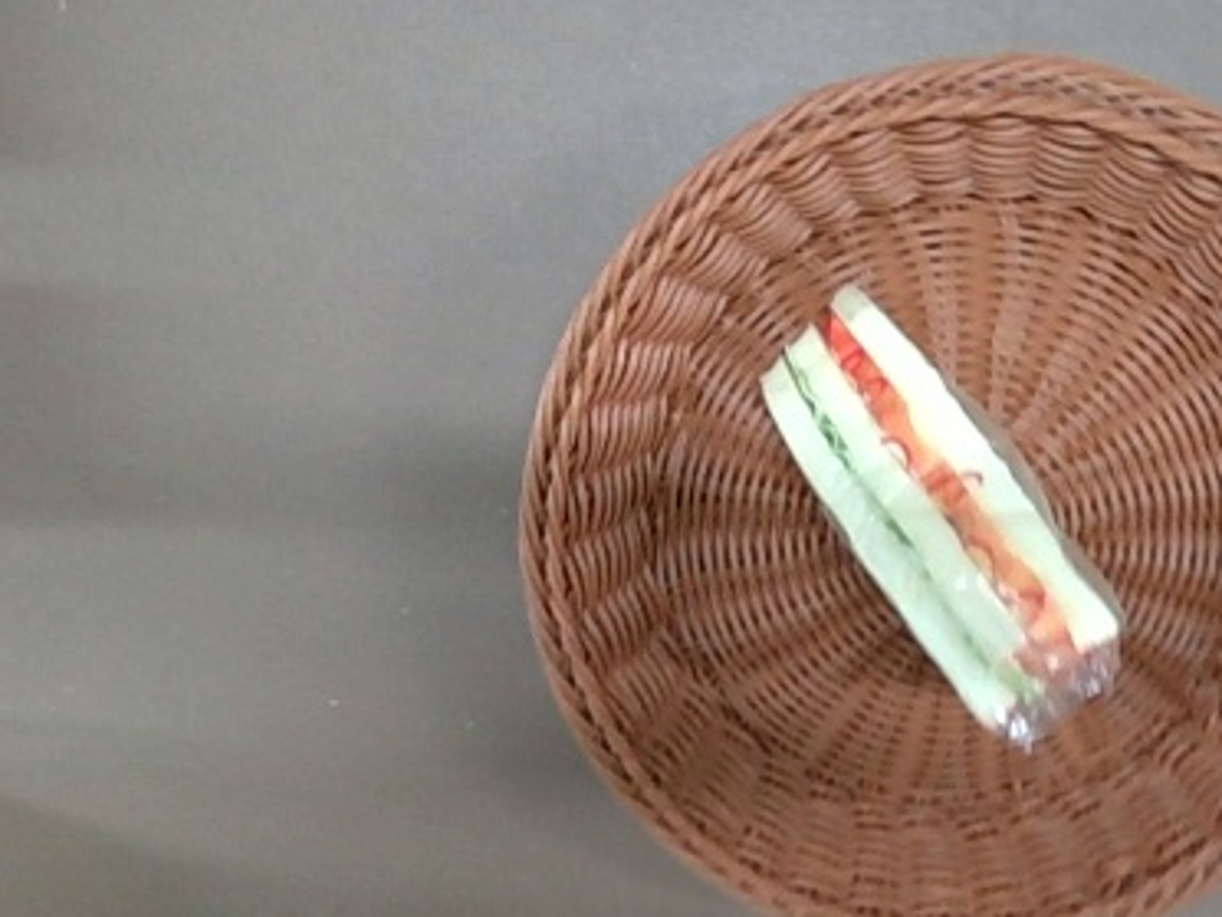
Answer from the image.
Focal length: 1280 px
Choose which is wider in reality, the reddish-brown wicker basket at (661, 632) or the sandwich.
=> The reddish-brown wicker basket.
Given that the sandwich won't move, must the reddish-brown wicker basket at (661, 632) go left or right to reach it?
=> Right.
